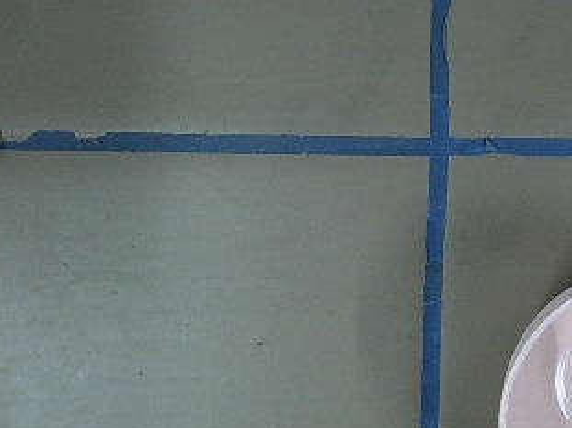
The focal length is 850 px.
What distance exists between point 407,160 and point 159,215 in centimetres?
13.4

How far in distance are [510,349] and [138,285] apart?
0.666 ft

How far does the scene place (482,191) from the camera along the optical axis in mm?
438

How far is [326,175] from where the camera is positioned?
0.445 m

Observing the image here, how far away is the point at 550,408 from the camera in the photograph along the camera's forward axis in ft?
1.463

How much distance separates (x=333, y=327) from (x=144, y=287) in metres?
0.104

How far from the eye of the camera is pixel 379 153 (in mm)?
440

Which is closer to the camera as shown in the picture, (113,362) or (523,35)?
(523,35)

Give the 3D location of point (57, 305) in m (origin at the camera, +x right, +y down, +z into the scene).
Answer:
(-0.121, 0.049, 0.474)

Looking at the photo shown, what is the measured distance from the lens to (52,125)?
0.457 meters

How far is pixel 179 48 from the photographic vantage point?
0.442 m

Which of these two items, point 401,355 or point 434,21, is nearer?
point 434,21

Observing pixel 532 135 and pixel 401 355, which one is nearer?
pixel 532 135

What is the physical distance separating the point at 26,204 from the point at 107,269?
0.054 m

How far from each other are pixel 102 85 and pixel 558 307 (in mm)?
256

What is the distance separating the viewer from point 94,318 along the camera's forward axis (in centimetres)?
47.3

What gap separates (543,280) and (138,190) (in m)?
0.220

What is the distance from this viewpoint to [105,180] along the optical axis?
45.8cm

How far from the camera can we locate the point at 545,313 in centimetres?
41.3

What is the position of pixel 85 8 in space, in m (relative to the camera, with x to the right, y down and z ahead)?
(-0.101, -0.105, 0.444)

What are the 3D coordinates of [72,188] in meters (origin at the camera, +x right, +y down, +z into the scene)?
(-0.111, -0.014, 0.461)
